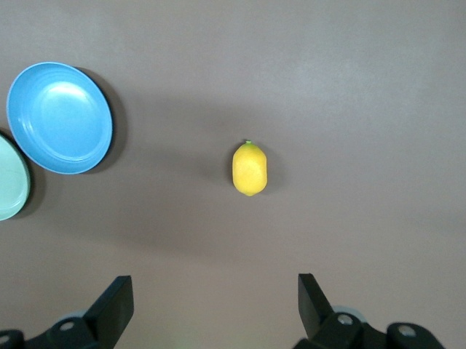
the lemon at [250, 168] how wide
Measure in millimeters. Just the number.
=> 58
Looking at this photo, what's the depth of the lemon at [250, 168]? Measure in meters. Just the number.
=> 0.446
